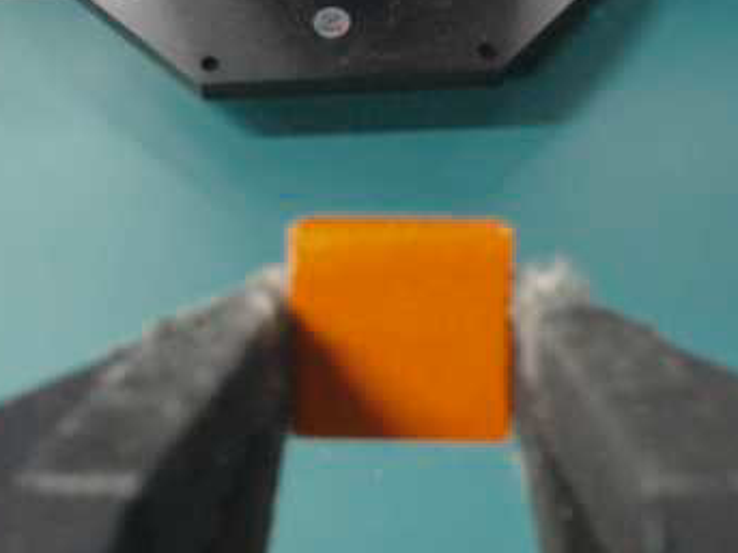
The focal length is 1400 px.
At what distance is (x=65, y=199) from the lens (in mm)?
375

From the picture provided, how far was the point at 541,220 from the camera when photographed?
36.7 centimetres

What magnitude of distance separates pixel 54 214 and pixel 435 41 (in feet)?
0.362

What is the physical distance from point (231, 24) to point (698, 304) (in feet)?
0.462

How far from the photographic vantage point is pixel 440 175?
374mm

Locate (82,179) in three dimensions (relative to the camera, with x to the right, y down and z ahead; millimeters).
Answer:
(-77, -26, 377)

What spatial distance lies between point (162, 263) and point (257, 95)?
5.1cm

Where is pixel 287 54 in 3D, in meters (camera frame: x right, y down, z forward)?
(-0.021, -0.057, 0.361)

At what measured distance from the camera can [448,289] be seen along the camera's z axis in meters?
0.150

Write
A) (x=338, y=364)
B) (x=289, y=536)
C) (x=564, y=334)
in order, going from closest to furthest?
(x=564, y=334), (x=338, y=364), (x=289, y=536)

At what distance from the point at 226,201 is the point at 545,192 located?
85mm

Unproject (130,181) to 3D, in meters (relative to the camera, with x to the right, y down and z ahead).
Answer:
(-0.064, -0.025, 0.376)

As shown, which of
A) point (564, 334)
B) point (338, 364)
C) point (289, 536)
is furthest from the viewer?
point (289, 536)

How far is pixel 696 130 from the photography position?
0.377m

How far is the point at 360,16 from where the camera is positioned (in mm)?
364

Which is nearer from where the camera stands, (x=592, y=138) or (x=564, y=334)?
(x=564, y=334)

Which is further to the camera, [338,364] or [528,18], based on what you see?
[528,18]

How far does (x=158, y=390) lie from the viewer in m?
0.108

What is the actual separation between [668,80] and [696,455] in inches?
12.07

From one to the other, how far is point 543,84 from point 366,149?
53 millimetres

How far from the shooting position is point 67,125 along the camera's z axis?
0.384 m

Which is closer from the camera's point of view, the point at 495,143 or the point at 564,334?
the point at 564,334

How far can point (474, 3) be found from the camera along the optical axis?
1.194ft
